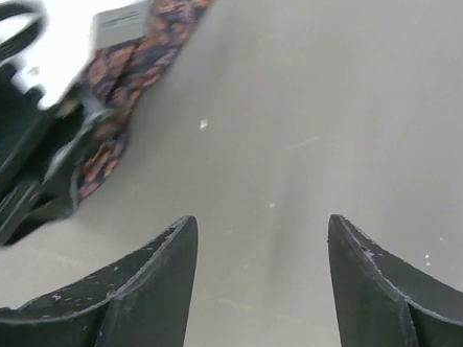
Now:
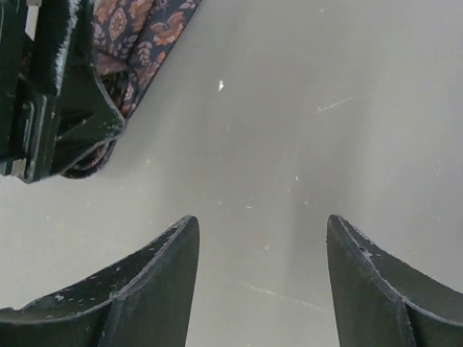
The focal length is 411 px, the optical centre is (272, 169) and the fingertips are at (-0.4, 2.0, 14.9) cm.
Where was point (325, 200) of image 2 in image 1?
[297, 224]
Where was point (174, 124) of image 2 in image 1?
[156, 158]
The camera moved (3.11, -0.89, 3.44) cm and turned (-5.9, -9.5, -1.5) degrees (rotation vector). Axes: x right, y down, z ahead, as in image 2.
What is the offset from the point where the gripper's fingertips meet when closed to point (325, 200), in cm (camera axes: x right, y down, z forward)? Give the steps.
Match in image 1: (297, 224)
Lens distortion: small
With the camera's turn undone = (297, 224) rotated by (5.9, 9.5, 1.5) degrees = (365, 184)
Disparity in x = 365 - 325 = 40 px
Pixels from centre = 365 - 272 = 93 px
Depth = (focal length * move right - pixels from centre * move ahead) / disparity = (411 * 3.11 - 93 * 3.44) / 40 = (1278.21 - 319.92) / 40 = 958.29 / 40 = 24.0 cm
Right of the camera = (x - centre x) * depth / focal length = (325 - 272) * 24.0 / 411 = 3.1 cm
Down from the camera = (y - centre y) * depth / focal length = (200 - 169) * 24.0 / 411 = 1.8 cm
From the fingertips = (right, down, depth) - fingertips = (3.1, 1.8, 24.0) - (-0.4, 2.0, 14.9) = (3.5, -0.2, 9.1) cm
Between the fingers? no
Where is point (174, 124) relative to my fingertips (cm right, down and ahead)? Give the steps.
Match in image 1: (156, 158)
Lens distortion: small
With the camera's turn undone = (156, 158) rotated by (5.9, 9.5, 1.5) degrees = (227, 114)
Disparity in x = 227 - 174 = 53 px
Pixels from centre = 227 - 272 = -45 px
Depth = (focal length * move right - pixels from centre * move ahead) / disparity = (411 * 3.11 - (-45) * 3.44) / 53 = (1278.21 - (-154.8)) / 53 = 1433.01 / 53 = 27.0 cm
Right of the camera = (x - centre x) * depth / focal length = (174 - 272) * 27.0 / 411 = -6.4 cm
Down from the camera = (y - centre y) * depth / focal length = (124 - 169) * 27.0 / 411 = -3.0 cm
From the fingertips = (right, down, depth) - fingertips = (-6.4, -3.0, 27.0) - (-0.4, 2.0, 14.9) = (-6.0, -5.0, 12.1) cm
Between the fingers? no
